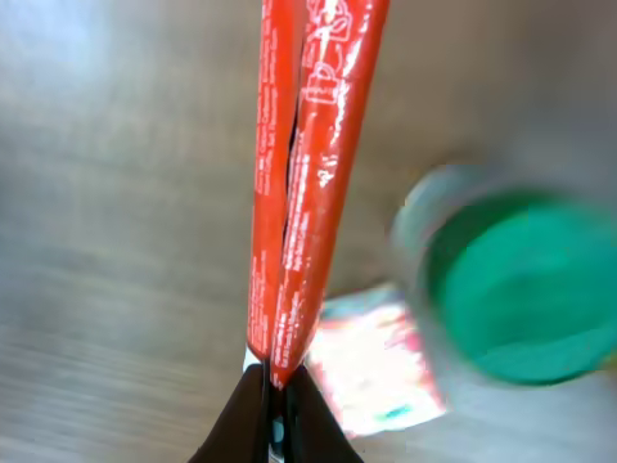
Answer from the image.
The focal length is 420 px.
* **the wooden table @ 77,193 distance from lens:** 8.6 inches
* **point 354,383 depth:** 10.0 inches
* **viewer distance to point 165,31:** 7.6 inches
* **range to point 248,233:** 8.8 inches
